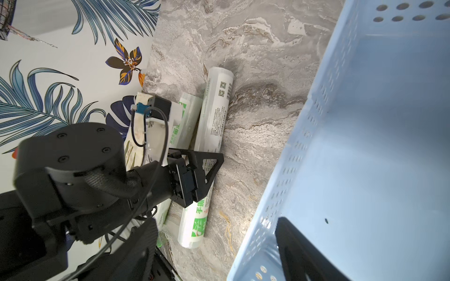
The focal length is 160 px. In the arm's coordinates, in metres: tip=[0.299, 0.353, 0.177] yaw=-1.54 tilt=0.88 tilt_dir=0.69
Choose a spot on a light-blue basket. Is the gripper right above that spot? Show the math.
Light-blue basket: at (365, 121)
Going straight down, the gripper lands at: (272, 202)
Offset right in the image ≈ 0.093 m
Offset up in the image ≈ 0.087 m
Image right, in the arm's axes = (cos(yaw), sin(yaw)) = (cos(-1.54), sin(-1.54)) = (0.031, -1.000)
Image up, in the arm's axes = (-sin(yaw), cos(yaw)) = (1.000, 0.031)
Move = offset right × image right + offset up × image up = 0.093 × (0.031, -1.000) + 0.087 × (1.000, 0.031) = (0.090, -0.090) m
Goal = tip + move = (0.299, 0.353) + (0.090, -0.090) = (0.389, 0.263) m
Distance to move = √(0.090² + (-0.090)²) = 0.127 m
Lined up (within 0.02 m)? 0.127 ≥ 0.02, so no
